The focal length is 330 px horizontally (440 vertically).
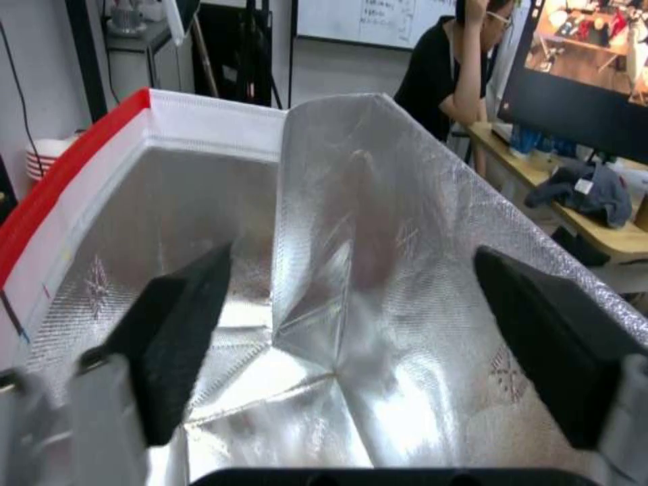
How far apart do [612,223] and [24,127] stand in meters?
1.534

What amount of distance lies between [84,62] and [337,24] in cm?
153.4

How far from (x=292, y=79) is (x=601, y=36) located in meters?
1.860

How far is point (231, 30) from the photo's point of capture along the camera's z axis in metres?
2.280

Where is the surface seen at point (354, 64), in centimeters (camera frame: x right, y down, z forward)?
(20.6, -98.5, 240.8)

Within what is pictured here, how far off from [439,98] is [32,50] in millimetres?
1320

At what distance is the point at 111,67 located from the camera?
1383 millimetres

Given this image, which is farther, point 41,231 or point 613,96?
point 613,96

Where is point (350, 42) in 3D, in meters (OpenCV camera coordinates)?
(0.166, -1.010, 2.201)

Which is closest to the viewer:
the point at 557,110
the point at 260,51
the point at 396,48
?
the point at 557,110

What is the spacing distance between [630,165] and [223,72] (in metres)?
2.305

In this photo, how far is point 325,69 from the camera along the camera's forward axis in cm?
239.3

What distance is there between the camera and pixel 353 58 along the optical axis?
93.96 inches

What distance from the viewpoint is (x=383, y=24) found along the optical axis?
7.125 feet

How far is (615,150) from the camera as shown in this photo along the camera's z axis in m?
0.927

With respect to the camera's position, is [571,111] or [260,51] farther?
[260,51]

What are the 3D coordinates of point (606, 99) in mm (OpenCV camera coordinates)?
(787, -303, 916)

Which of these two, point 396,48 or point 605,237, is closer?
point 605,237

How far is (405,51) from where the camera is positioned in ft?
7.926

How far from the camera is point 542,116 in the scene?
1.025 m

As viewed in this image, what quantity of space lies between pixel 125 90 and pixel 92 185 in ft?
5.054

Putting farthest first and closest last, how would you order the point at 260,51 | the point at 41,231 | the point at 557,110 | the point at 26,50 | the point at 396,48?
the point at 396,48
the point at 260,51
the point at 557,110
the point at 26,50
the point at 41,231

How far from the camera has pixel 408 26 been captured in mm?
2204
